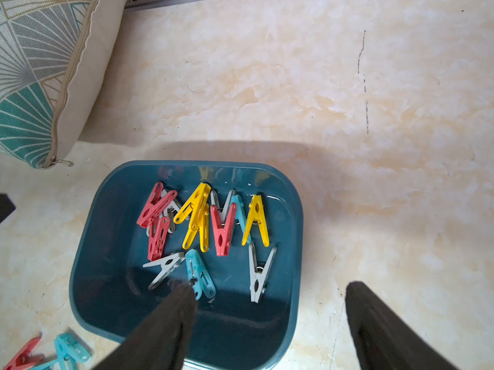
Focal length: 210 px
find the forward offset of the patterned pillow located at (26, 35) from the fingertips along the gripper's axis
238 millimeters
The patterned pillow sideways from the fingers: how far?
left by 299 millimeters
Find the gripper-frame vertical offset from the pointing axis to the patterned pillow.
up by 126 millimeters
